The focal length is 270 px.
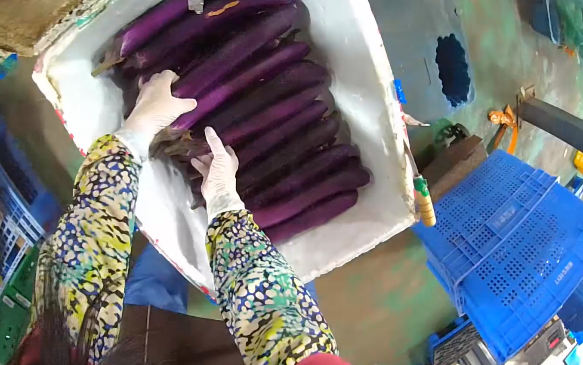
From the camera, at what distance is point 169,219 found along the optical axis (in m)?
0.415

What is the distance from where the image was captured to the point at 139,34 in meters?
0.319

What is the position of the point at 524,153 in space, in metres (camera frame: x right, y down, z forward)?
(1.504, -0.245, 1.210)

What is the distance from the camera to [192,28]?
0.346 m

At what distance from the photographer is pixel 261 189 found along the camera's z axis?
567 millimetres

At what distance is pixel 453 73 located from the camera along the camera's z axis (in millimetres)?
705

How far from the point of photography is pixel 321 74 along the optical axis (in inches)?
21.35

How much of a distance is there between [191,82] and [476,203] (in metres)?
0.930

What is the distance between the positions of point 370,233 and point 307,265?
142 millimetres

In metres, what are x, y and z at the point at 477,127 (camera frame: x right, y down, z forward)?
(0.859, -0.282, 0.997)

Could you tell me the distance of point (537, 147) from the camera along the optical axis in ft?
3.868

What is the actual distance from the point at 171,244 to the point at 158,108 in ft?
0.714

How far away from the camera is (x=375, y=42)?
32.2 cm

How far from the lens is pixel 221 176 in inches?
16.22

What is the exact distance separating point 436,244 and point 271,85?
713mm

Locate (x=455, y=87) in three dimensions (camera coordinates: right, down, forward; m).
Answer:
(0.549, -0.339, 0.732)
